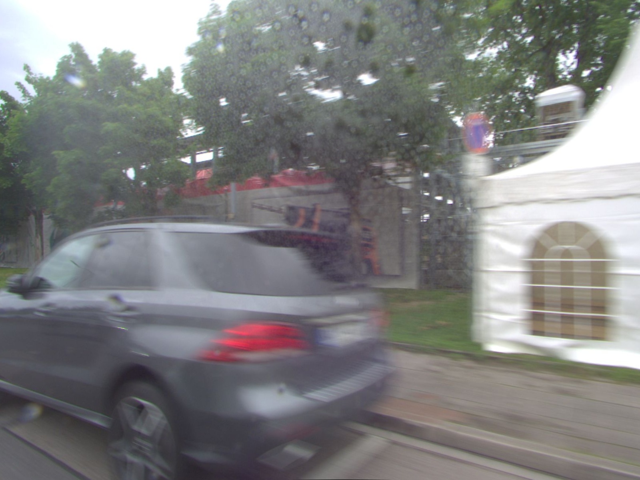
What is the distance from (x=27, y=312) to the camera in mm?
3424

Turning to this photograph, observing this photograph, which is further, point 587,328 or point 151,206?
point 151,206

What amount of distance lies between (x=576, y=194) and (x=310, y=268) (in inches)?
138

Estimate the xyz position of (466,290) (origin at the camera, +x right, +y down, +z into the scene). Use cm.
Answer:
(409, 134, 1073)

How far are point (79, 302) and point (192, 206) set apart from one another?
14.6 m

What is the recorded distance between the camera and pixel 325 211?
1300 centimetres

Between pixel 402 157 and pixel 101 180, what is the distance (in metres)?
10.2

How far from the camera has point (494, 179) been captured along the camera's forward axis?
5.26 meters

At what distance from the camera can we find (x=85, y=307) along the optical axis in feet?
9.53

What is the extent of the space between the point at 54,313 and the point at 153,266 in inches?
42.1

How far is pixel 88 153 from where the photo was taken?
13.4 m

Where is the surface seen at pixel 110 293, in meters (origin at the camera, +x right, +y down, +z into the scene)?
(-1.47, 0.36, 2.84)

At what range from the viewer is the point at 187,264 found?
8.51 feet

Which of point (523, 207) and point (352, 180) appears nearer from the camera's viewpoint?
point (523, 207)

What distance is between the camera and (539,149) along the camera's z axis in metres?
9.79

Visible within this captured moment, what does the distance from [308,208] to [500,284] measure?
8.86 m

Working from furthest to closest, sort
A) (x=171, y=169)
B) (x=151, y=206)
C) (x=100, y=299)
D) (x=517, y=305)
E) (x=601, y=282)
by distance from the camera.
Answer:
(x=151, y=206) > (x=171, y=169) > (x=601, y=282) > (x=517, y=305) > (x=100, y=299)

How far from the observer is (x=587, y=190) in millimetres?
4635

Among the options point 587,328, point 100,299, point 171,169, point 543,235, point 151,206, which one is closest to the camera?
point 100,299

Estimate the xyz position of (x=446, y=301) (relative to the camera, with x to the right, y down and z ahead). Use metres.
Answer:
(3.11, 1.44, 9.43)

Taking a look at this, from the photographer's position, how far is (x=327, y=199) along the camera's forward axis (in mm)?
13002

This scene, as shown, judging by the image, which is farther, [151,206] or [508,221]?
[151,206]

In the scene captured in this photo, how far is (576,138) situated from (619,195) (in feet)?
5.77
